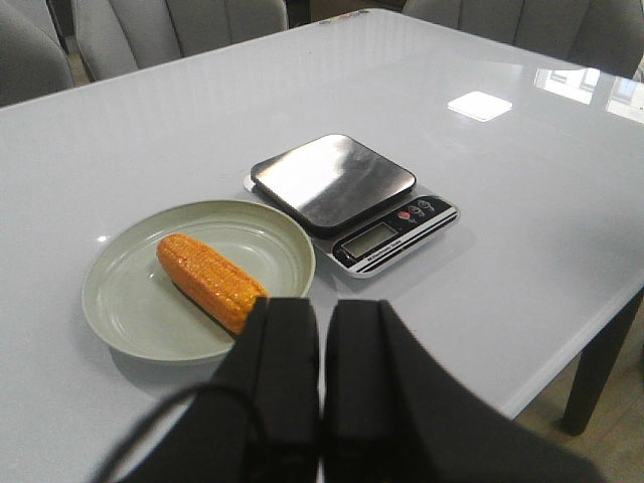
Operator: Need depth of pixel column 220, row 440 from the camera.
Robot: 0.068m
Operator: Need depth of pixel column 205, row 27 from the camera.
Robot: 1.219m
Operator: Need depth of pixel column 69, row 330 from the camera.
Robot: 0.420m
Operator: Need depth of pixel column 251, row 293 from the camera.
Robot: 0.383m
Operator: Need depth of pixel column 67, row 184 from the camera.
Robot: 0.606m
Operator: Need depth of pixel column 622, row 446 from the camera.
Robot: 1.123m
